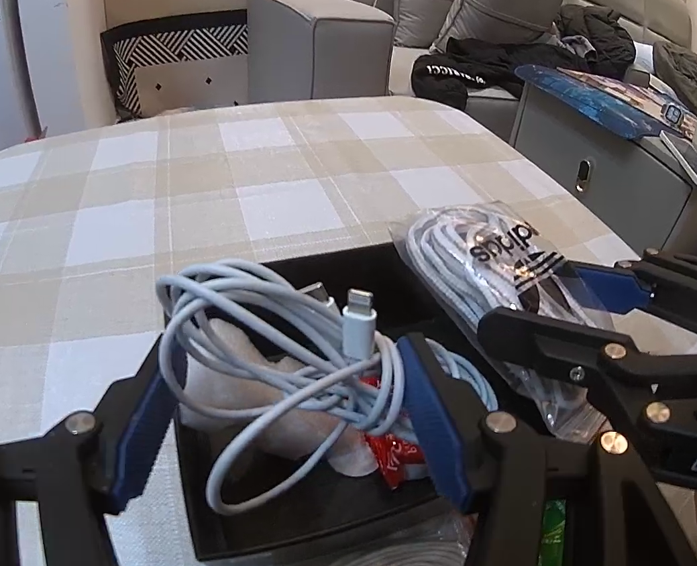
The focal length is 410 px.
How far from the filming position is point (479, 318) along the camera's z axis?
0.14 metres

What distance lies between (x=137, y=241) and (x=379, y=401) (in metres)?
0.25

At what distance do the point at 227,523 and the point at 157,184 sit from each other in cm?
29.9

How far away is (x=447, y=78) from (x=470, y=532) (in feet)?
3.07

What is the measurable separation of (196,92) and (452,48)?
93.6cm

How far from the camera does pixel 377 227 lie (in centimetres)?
33.2

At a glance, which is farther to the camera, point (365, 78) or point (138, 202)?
point (365, 78)

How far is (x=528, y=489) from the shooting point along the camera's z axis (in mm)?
62

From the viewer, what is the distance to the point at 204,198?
33.4 centimetres

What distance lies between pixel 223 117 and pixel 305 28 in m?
0.40

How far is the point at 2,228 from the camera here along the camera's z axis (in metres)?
0.27

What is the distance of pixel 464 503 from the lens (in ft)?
0.23

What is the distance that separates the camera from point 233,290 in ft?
0.35

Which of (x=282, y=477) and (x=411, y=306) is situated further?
(x=411, y=306)

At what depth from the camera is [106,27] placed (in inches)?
40.94

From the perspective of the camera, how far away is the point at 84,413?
0.07 metres

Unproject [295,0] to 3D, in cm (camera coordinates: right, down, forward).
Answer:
(-11.1, -68.6, 82.7)

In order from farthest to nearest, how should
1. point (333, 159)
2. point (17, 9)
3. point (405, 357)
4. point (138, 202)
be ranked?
point (17, 9)
point (333, 159)
point (138, 202)
point (405, 357)

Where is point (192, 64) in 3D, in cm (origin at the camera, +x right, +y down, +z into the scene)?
(-55.0, -78.8, 125.8)

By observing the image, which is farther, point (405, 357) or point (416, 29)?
point (416, 29)

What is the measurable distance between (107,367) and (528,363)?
0.21m

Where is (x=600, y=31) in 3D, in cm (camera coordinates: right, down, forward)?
(95.6, -84.6, 107.3)

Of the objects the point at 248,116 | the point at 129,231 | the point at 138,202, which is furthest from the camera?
the point at 248,116
